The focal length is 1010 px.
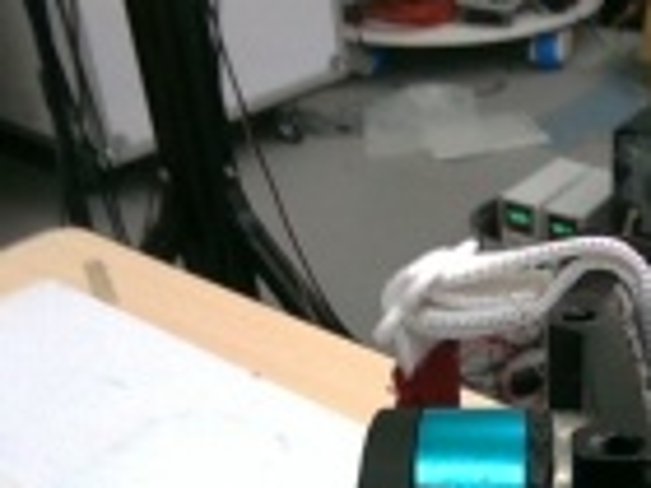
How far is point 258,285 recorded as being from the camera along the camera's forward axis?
159.8cm

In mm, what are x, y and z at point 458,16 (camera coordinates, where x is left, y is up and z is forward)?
(-376, 629, 2843)

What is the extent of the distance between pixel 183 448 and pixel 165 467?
0.046ft

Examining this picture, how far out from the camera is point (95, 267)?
728 millimetres

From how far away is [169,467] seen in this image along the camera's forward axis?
1.633 ft

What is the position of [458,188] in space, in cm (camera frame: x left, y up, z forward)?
(-29.5, 12.2, 222.1)

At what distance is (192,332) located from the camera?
2.100ft

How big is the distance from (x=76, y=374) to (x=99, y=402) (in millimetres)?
35

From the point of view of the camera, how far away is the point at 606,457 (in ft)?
0.253

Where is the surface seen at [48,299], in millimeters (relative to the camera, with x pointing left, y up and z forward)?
(164, -36, 663)

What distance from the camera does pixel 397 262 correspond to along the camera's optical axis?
1.967 meters

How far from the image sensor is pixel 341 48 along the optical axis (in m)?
2.617

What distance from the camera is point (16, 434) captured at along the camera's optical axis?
1.773ft

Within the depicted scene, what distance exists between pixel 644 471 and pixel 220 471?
1.407ft

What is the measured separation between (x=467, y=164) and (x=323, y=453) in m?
1.877

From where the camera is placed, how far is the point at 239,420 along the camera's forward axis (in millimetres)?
522
